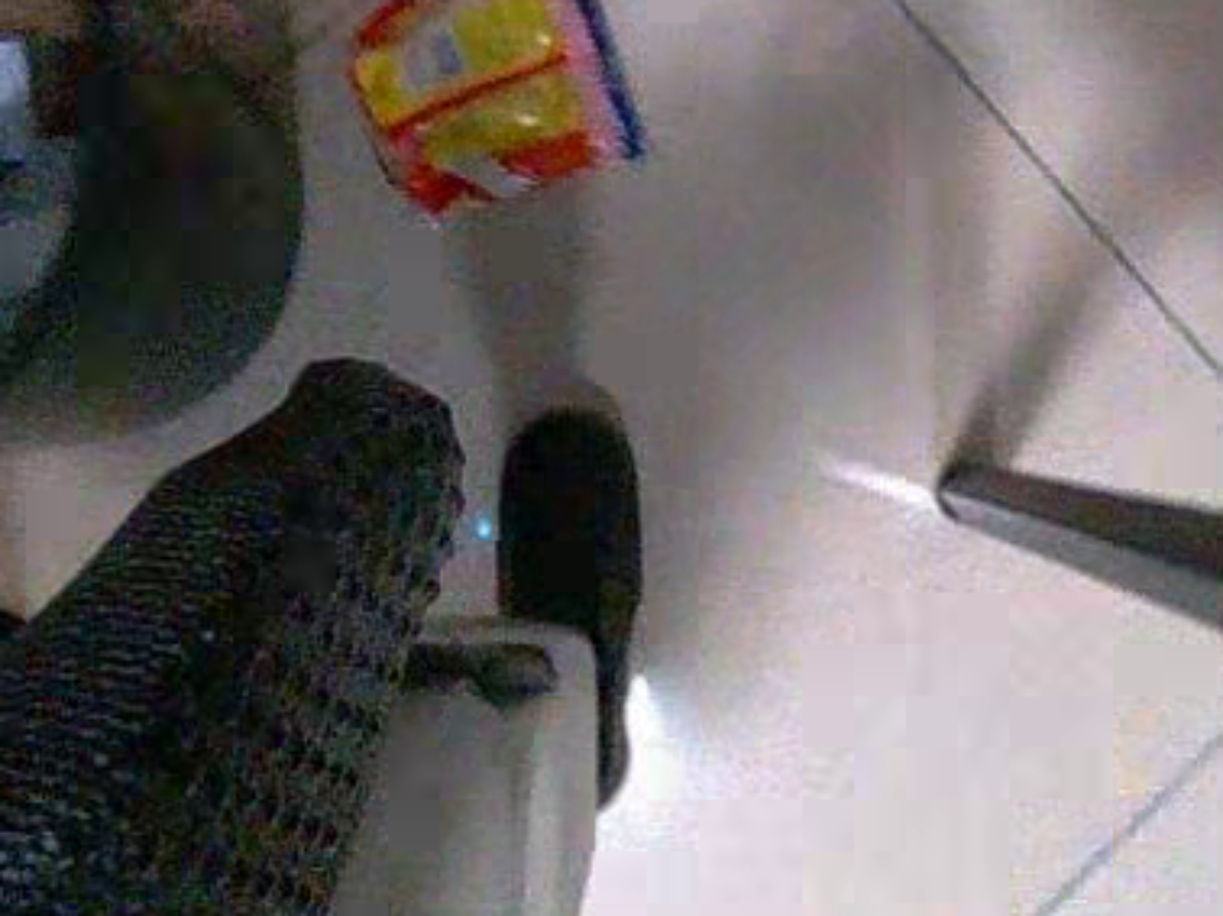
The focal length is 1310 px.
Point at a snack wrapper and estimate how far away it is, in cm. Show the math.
Pixel: (490, 82)
Endpoints: (368, 123), (612, 46)
Apparent span = sqrt((612 - 368)**2 + (123 - 46)**2) = 256 px
True span ~ 11.8 cm
Depth = focal length * true span / apparent span = 1310 * 11.8 / 256 = 60.4 cm
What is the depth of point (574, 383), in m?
0.644
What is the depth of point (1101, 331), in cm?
65.6
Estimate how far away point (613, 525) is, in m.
0.604
